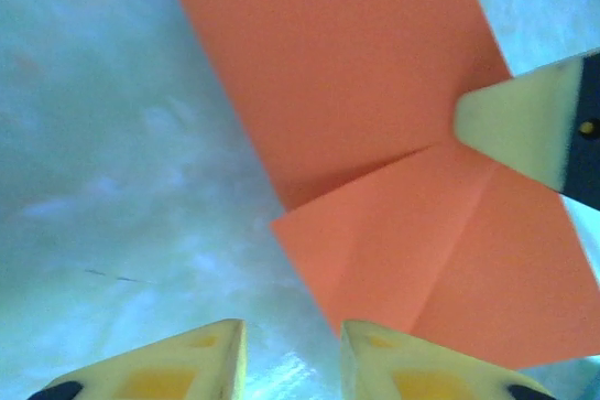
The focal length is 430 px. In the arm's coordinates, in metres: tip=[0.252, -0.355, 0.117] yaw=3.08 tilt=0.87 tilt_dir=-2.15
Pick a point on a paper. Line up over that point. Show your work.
Paper: pixel (375, 136)
Where the gripper would land: (169, 294)
Gap right in the picture: about 0.052 m
Gap up in the picture: about 0.058 m
Picture right, in the arm's axes = (cos(yaw), sin(yaw)) = (cos(3.08), sin(3.08)) = (-0.998, 0.062)
Picture up, in the arm's axes = (-sin(yaw), cos(yaw)) = (-0.062, -0.998)
Move = gap right * picture right + gap up * picture up = 0.052 * (-0.998, 0.062) + 0.058 * (-0.062, -0.998) = (-0.055, -0.055) m
Goal = tip + move = (0.252, -0.355) + (-0.055, -0.055) = (0.197, -0.410) m
Distance to move = sqrt((-0.055)^2 + (-0.055)^2) = 0.078 m
Already lined up (within 0.02 m)? 0.078 >= 0.02, so no
